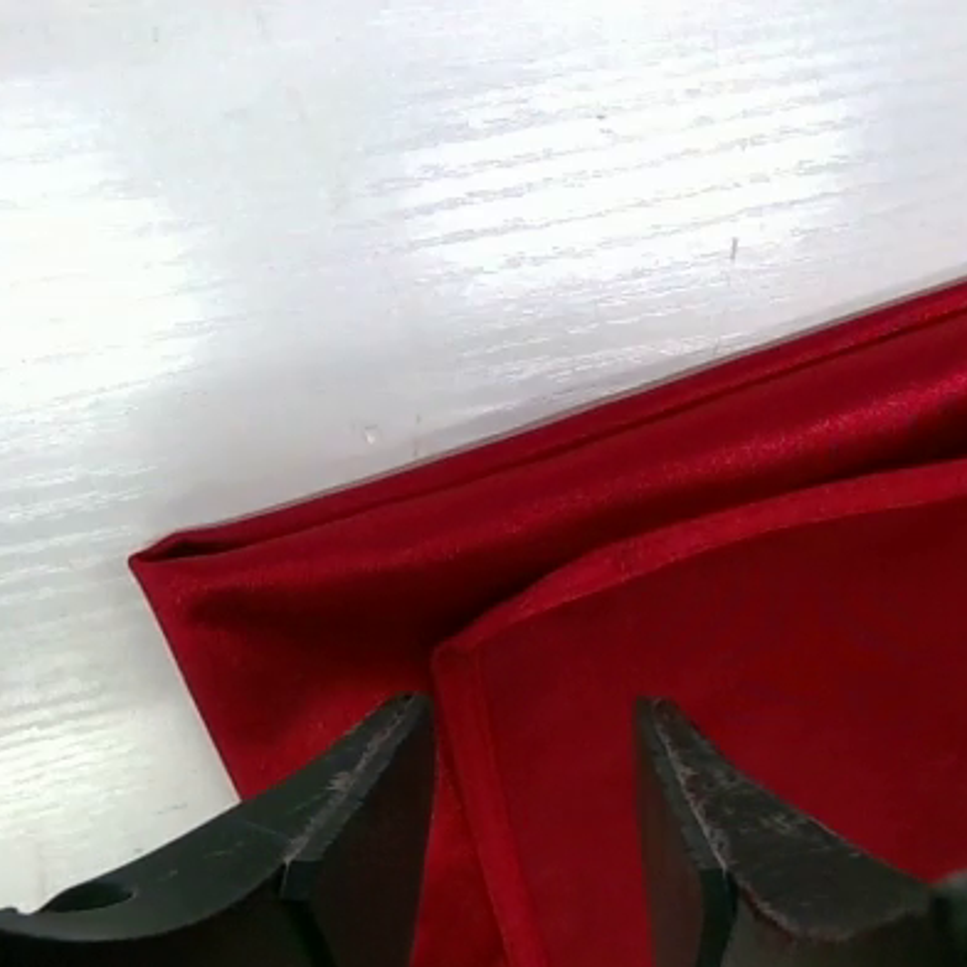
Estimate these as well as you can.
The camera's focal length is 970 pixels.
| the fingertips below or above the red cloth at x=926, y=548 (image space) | below |
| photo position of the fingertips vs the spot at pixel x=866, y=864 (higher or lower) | higher |
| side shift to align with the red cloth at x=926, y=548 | right 3.2 inches |
